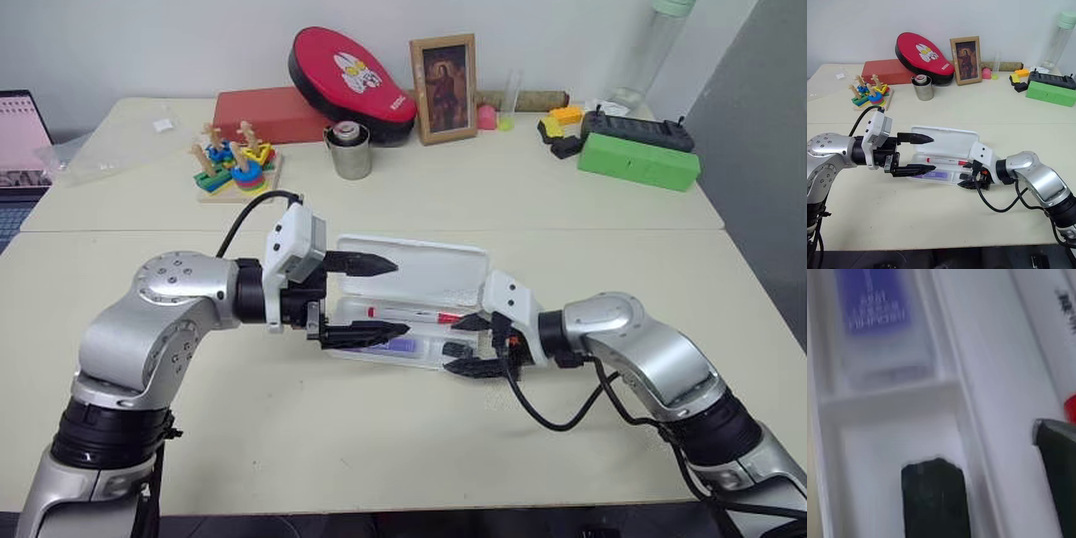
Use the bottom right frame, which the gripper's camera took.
- Could you check if the purple highlighter at pixel (863, 284) is closer to the camera than 70 mm? Answer in JSON.
- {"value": false}
- distance from camera to the spot at pixel (973, 382) (mm)? Answer in JSON.
- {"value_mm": 159}
- Find the depth of the spot at pixel (1064, 324). [mm] Answer in JSON.
- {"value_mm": 166}
- distance from camera to the spot at pixel (1041, 316) (mm)? Answer in JSON.
- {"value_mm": 168}
- Estimate how far from the lens the spot at pixel (963, 471) is. [mm] Answer in JSON.
- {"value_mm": 148}
- So how far away from us is the spot at pixel (823, 393) in this picture (mm)? Answer in JSON.
- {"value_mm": 154}
